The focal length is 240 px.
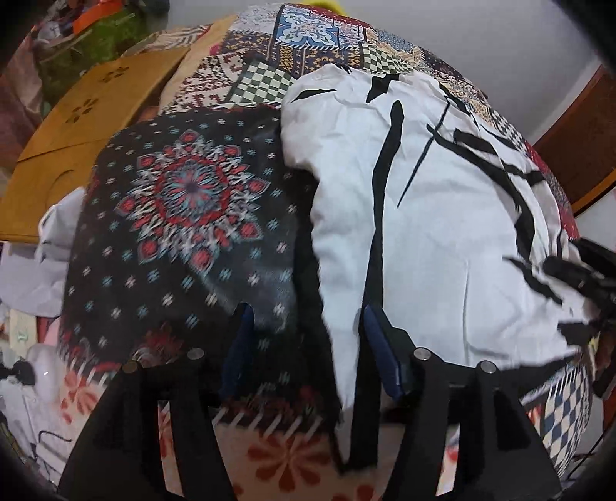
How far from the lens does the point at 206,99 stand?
0.747ft

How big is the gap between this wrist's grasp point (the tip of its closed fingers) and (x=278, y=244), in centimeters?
4.5

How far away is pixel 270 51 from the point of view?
1.002ft

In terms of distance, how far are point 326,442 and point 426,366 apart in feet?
0.215

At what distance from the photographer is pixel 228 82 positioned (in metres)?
0.253

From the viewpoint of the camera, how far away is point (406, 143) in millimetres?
143

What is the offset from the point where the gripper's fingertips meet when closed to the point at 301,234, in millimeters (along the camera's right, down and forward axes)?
(-4, -44, 20)

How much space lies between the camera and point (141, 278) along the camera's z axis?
0.113 m

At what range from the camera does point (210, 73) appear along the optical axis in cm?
25.5

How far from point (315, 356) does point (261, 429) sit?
0.049 metres

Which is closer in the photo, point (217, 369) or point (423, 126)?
point (217, 369)

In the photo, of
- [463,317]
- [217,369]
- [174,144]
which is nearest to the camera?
[217,369]

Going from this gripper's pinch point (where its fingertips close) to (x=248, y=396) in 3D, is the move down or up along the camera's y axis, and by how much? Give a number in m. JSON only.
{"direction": "down", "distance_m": 0.043}

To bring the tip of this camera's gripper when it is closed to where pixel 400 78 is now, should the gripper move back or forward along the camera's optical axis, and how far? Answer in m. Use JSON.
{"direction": "forward", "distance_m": 0.033}

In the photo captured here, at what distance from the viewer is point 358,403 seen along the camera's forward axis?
0.279 ft

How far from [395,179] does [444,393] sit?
5.04 inches

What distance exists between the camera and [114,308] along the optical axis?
0.340 feet

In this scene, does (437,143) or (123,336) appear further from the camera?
(437,143)

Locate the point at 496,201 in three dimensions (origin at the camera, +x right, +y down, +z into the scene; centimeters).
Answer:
(13.5, -3.4, 12.8)

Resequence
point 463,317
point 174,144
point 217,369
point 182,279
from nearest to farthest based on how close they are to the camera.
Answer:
1. point 217,369
2. point 463,317
3. point 182,279
4. point 174,144

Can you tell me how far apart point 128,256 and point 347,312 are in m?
0.133

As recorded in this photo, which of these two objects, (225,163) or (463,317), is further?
(225,163)

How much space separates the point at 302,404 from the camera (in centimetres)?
10.2

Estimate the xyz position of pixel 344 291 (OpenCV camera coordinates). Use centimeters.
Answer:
(1.9, 2.3, 12.5)

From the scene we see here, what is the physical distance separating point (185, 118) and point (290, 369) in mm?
204

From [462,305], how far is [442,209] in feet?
0.209

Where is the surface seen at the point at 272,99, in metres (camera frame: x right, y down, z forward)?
(-0.052, -0.211, 0.284)
